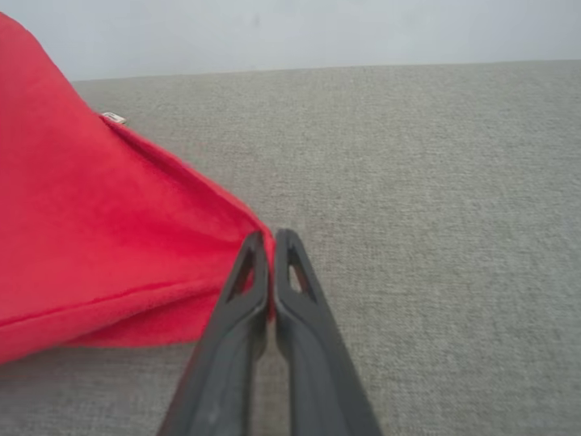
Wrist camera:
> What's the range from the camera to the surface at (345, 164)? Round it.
21cm.
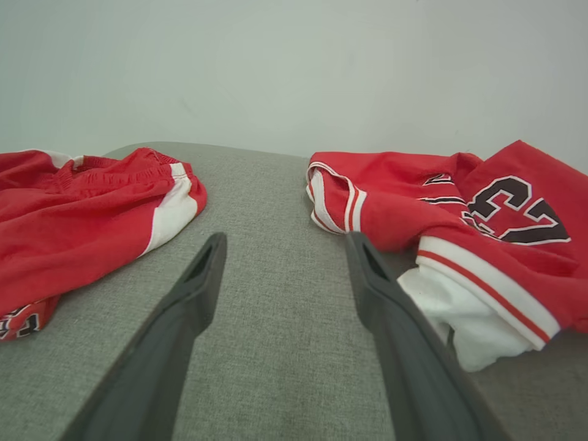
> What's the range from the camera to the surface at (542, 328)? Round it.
15cm.
